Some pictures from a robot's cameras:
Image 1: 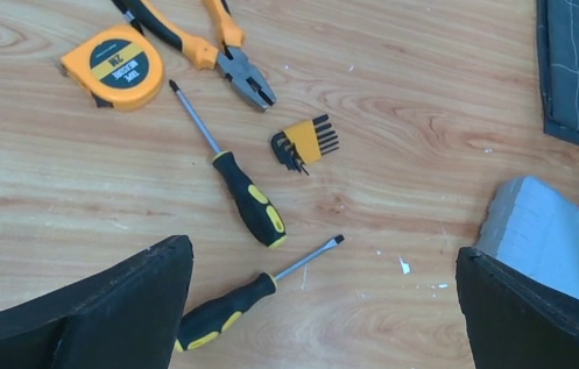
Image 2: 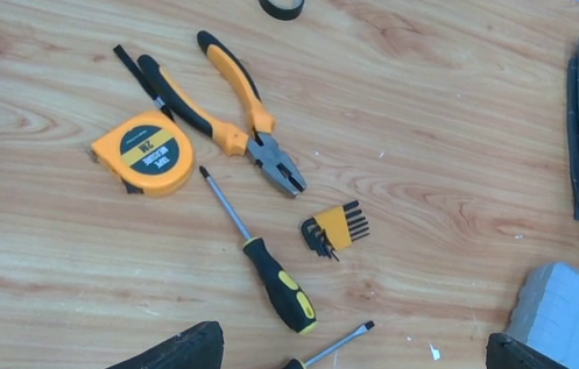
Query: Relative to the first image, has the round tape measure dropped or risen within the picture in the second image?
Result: Dropped
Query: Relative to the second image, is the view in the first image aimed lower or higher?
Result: Lower
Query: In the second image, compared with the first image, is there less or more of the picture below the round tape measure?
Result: Less
